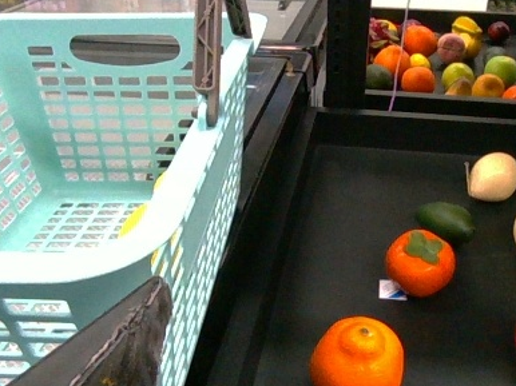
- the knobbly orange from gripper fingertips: 41.4 centimetres
